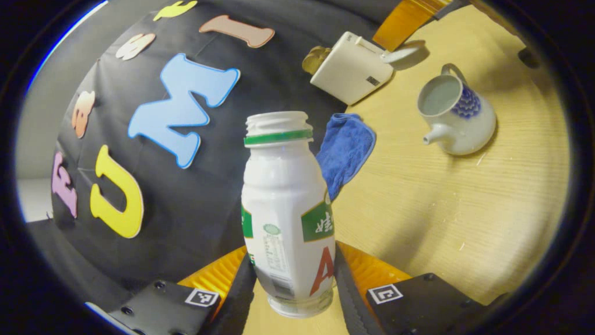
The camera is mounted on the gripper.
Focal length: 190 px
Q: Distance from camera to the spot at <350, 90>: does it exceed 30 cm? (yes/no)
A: Yes
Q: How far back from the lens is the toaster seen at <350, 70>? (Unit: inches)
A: 15.5 in
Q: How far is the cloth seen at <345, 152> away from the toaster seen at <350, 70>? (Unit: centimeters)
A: 24.0 cm
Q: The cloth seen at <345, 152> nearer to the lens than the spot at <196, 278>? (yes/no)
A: No
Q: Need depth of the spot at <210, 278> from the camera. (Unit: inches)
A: 3.2 in
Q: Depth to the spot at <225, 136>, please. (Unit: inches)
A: 20.5 in
